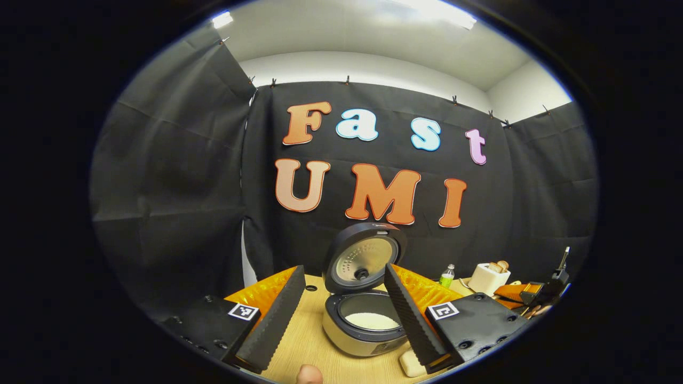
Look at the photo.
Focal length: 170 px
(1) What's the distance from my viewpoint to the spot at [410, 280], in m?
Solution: Approx. 0.106 meters.
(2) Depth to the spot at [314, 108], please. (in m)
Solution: Approx. 0.906 meters.
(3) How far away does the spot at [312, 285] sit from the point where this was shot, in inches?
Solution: Approx. 28.8 inches.
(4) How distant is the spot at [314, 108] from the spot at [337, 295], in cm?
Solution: Approx. 106.3 centimeters.
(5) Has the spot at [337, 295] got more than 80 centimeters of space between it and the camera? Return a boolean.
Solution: False
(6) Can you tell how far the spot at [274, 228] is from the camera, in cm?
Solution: Approx. 97.9 centimeters.
